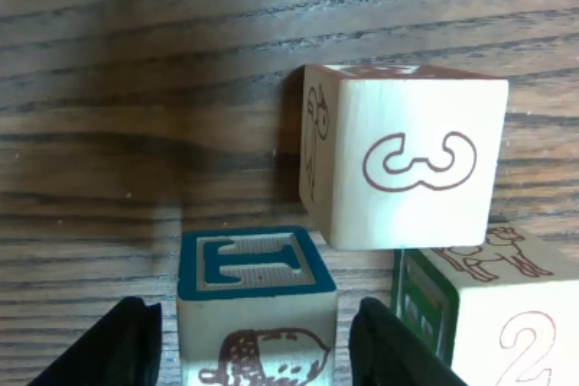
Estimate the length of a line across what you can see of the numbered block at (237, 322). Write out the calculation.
Physical span: about 2.9 cm
Edge pixels: (178, 322), (335, 322)
Span in pixels = 335 - 178 = 157 px
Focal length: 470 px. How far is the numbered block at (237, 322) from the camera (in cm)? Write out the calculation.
Distance from the camera = focal length * physical span / span in pixels = 470 * 2.9 / 157 = 8.7 cm
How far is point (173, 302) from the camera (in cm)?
11.7
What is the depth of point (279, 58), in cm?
10.3
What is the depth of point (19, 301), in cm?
11.3
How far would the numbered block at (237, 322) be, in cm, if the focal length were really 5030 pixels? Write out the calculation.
Distance from the camera = focal length * physical span / span in pixels = 5030 * 2.9 / 157 = 92.9 cm
